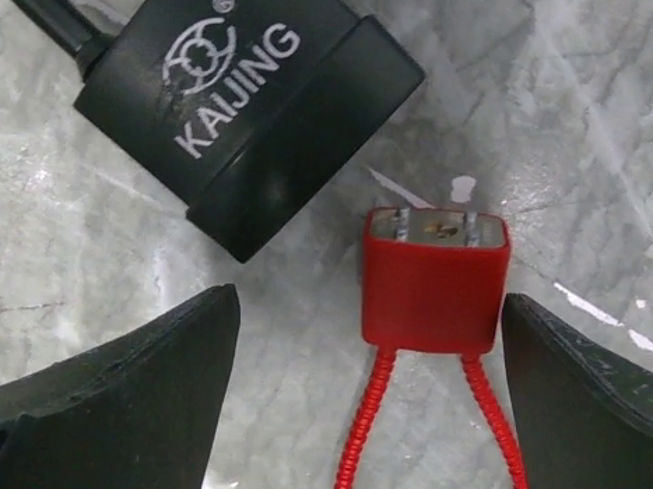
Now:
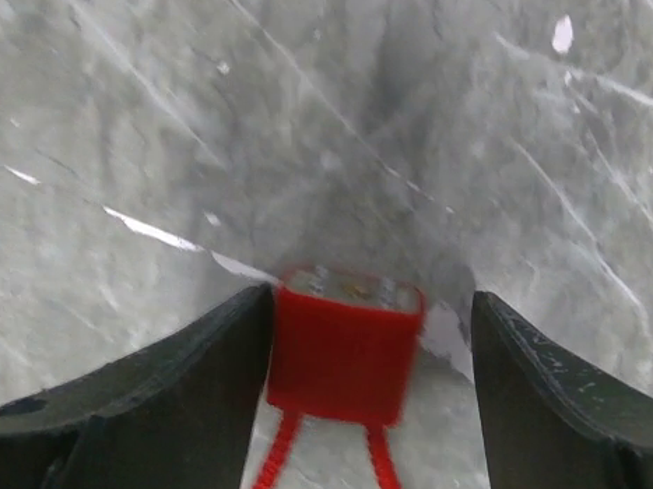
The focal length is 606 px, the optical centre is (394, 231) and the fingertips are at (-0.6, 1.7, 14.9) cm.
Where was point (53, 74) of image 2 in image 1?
[553, 166]
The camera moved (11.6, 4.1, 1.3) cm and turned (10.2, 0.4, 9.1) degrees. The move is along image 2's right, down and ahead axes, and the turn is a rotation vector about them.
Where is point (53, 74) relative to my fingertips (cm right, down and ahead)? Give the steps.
Same point in image 1: (553, 166)
Lens distortion: small
Corrected for the turn = (553, 166) rotated by (-10.2, -0.4, -9.1) degrees = (544, 250)
Disparity in x = 544 - 53 = 491 px
Pixels from centre = 544 - 394 = 150 px
Depth = (focal length * move right - pixels from centre * move ahead) / disparity = (606 * 11.6 - 150 * 1.3) / 491 = (7029.6 - 195) / 491 = 6834.6 / 491 = 13.9 cm
Right of the camera = (x - centre x) * depth / focal length = (53 - 394) * 13.9 / 606 = -7.8 cm
Down from the camera = (y - centre y) * depth / focal length = (74 - 231) * 13.9 / 606 = -3.6 cm
Offset = (right, down, depth) - fingertips = (-7.8, -3.6, 13.9) - (-0.6, 1.7, 14.9) = (-7.2, -5.3, -1.0) cm
Would the fingertips close on that exact spot? no
